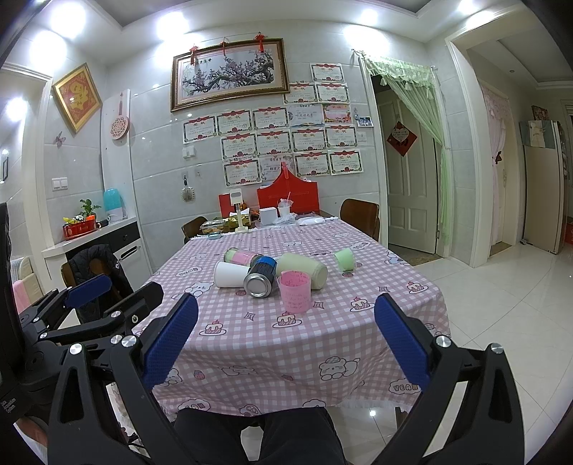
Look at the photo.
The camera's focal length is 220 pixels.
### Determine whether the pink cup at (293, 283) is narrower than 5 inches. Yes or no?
yes

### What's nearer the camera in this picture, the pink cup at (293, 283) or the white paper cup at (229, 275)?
The closer one is the pink cup.

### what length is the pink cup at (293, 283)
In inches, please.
Around 3.5 inches long.

